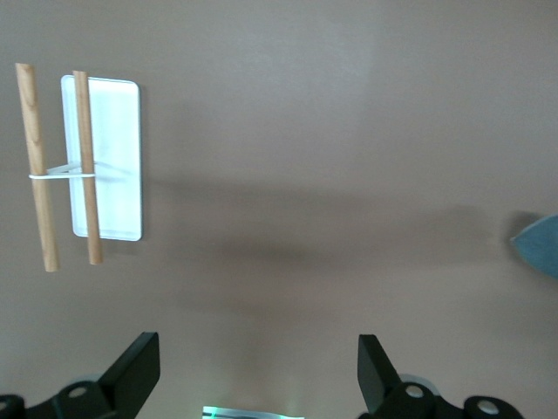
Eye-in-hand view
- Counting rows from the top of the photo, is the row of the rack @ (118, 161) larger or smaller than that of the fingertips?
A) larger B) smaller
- B
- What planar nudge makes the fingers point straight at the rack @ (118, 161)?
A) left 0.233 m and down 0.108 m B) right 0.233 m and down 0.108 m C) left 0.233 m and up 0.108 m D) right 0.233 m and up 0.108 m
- C
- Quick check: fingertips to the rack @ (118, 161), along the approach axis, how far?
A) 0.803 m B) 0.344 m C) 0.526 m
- B
